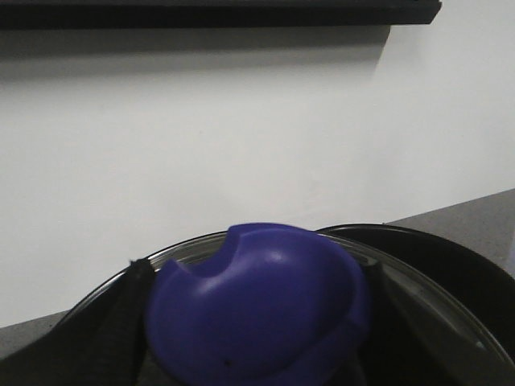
How far am I from the dark range hood, measured at the fingertips? Answer in cm. A rough figure will do. Number only.
Answer:
30
